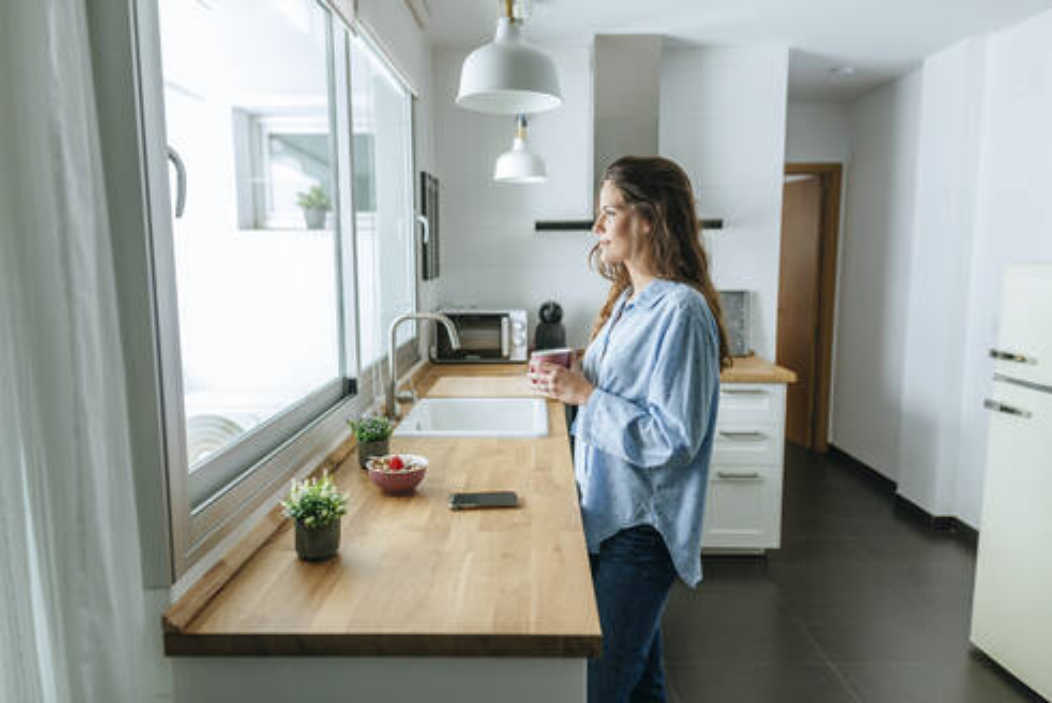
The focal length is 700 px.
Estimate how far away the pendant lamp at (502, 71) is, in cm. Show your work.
Edges: (456, 93), (561, 93)
True span across the line of sight ≈ 21.8 cm
Span in pixels = 561 - 456 = 105 px
Depth = focal length · true span / span in pixels = 700 · 21.8 / 105 = 145.3 cm
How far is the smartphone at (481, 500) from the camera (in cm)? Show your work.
Edges: (449, 502), (520, 499)
True span across the line of sight ≈ 15.9 cm
Span in pixels = √((520 - 449)² + (502 - 499)²) = 71 px
Depth = focal length · true span / span in pixels = 700 · 15.9 / 71 = 156.8 cm
